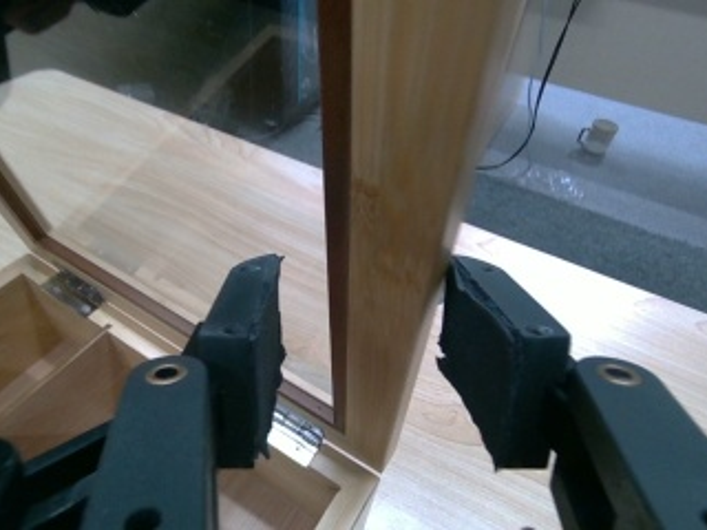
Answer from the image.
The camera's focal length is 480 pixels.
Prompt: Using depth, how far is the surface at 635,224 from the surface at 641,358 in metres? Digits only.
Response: 1.375

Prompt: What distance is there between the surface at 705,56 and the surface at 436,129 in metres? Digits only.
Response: 1.513

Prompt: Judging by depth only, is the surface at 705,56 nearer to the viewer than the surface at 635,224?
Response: Yes

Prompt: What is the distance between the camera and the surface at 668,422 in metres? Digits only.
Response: 0.060

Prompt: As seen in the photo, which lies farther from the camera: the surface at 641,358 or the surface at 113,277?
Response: surface at 641,358

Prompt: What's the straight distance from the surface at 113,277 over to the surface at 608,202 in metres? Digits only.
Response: 1.658

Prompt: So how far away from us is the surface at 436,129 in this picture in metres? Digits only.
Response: 0.067

